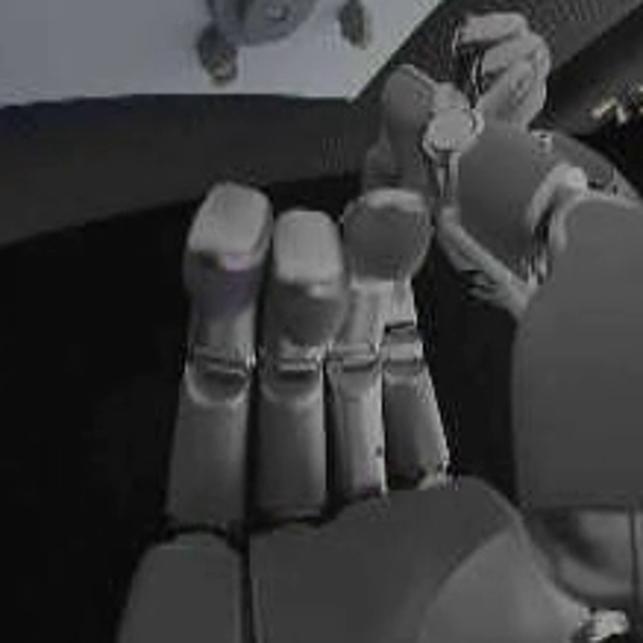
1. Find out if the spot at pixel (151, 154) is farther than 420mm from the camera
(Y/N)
N
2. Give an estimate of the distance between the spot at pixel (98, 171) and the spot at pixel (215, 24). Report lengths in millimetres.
124mm
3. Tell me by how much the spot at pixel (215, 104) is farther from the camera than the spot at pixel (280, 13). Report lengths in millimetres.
82mm
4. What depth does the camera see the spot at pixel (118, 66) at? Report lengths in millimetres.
181mm
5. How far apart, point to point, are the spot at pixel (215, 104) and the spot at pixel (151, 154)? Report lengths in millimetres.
57mm
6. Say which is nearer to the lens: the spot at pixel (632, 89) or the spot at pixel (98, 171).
the spot at pixel (98, 171)
